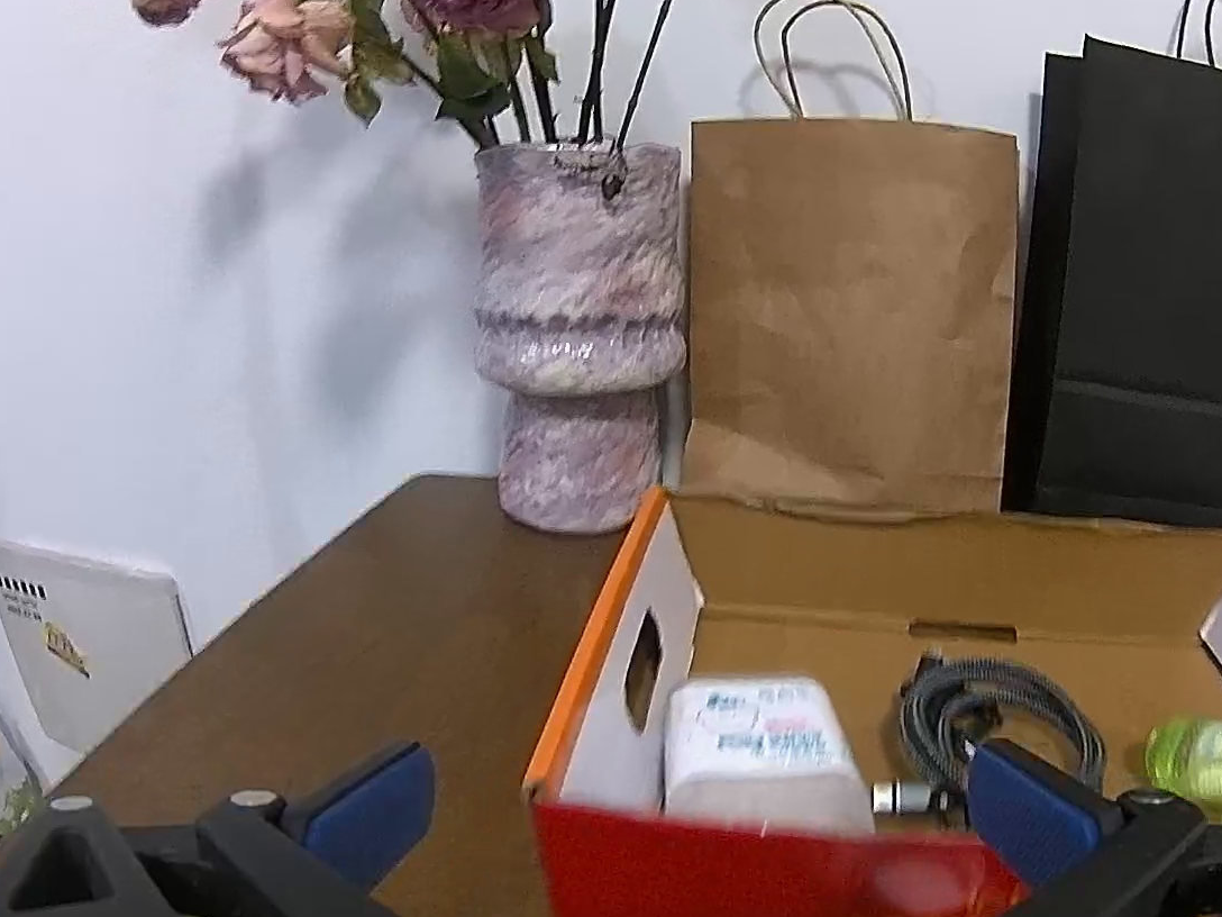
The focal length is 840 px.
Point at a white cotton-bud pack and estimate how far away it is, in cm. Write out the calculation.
Location: (754, 751)
Opposite edges: (665, 755), (851, 755)
Apparent span = 851 - 665 = 186 px
Physical span ~ 6.1 cm
Distance from the camera = focal length * physical span / apparent span = 840 * 6.1 / 186 = 27.5 cm
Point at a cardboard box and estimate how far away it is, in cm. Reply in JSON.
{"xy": [1154, 624], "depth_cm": 40.7}
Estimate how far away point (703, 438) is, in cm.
54.0
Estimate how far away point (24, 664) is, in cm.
88.0
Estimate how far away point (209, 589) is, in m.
0.751
